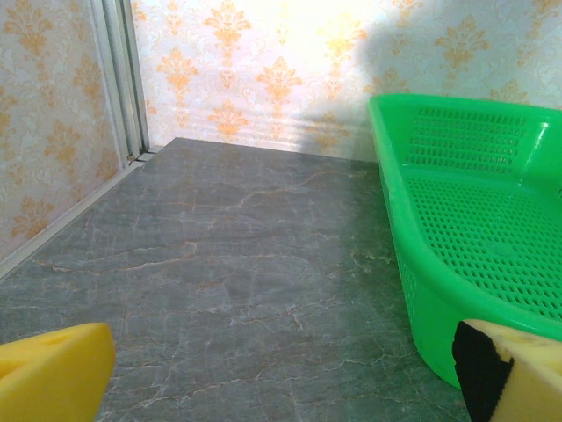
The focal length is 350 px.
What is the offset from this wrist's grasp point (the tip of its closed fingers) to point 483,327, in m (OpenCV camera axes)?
(0.049, -0.007, -0.010)

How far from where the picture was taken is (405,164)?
1.479 ft

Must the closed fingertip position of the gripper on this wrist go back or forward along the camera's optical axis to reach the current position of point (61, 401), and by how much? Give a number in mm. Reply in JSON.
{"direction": "back", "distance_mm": 18}

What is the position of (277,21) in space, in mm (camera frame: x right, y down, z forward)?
(1, -235, 424)

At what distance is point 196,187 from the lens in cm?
39.8

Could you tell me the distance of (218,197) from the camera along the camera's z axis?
383mm

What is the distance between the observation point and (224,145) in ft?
1.667

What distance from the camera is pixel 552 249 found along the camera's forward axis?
12.97 inches

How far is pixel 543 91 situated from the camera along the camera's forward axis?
414 mm

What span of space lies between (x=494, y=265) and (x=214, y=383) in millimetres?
255

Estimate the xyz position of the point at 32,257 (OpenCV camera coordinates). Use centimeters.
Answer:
(-20.3, 3.8, 28.4)

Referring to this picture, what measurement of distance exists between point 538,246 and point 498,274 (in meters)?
0.076

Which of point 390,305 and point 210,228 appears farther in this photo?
point 210,228

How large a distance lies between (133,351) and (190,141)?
35.1 centimetres

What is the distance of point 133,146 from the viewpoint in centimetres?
51.6

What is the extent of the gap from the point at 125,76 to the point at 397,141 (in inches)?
14.72

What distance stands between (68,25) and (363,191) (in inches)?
15.30

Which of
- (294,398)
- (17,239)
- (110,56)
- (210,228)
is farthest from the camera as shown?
(110,56)

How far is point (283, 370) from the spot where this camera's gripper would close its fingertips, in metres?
0.136

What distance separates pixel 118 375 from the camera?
0.205m

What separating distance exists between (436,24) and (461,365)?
0.424m

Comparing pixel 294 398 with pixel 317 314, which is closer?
pixel 294 398

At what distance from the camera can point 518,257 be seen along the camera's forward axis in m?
0.313

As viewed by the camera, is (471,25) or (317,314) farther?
(471,25)

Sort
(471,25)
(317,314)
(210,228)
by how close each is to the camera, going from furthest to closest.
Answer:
(471,25) → (210,228) → (317,314)

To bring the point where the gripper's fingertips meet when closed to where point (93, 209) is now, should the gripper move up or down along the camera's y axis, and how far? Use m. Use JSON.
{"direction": "up", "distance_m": 0.037}

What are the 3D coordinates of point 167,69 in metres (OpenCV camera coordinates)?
(-0.152, -0.198, 0.477)
